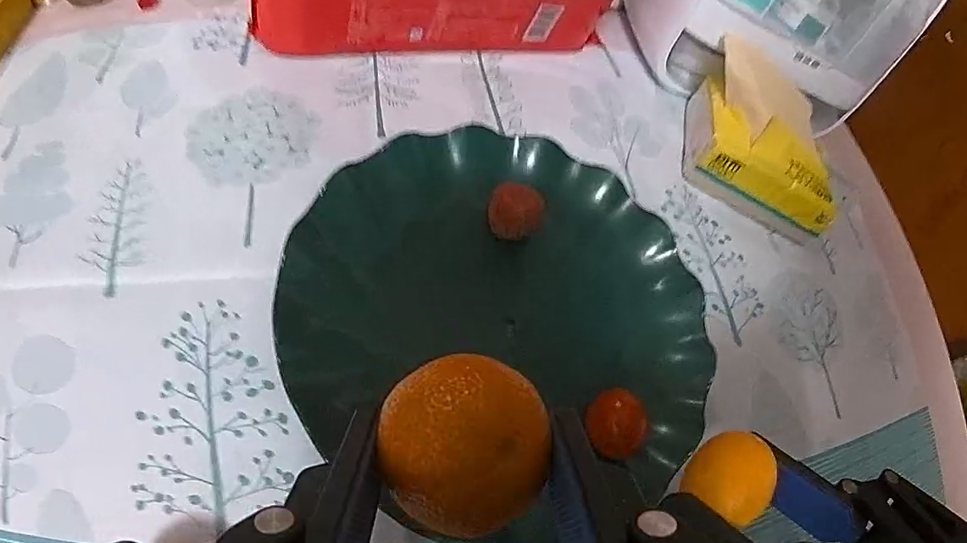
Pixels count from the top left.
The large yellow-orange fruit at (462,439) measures 3.6 cm across.
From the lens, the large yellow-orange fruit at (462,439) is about 9.6 cm away.
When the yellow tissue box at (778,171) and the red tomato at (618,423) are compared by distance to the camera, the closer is the red tomato.
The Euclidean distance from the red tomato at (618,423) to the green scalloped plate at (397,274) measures 13.8 cm.
